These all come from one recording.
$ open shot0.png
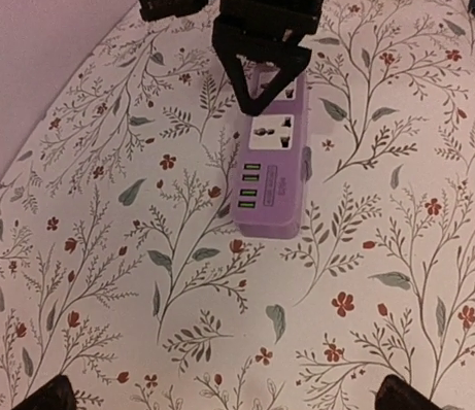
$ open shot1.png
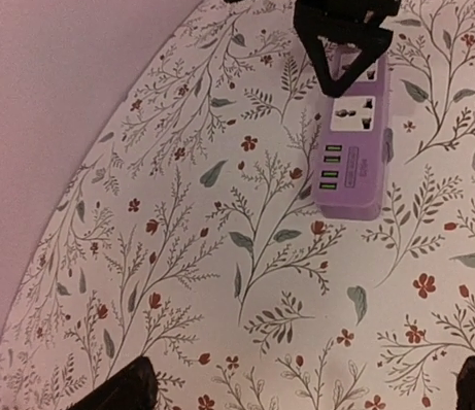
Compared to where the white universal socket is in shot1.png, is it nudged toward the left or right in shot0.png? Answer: Left
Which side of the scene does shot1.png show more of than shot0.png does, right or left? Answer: Left
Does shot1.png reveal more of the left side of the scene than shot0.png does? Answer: Yes
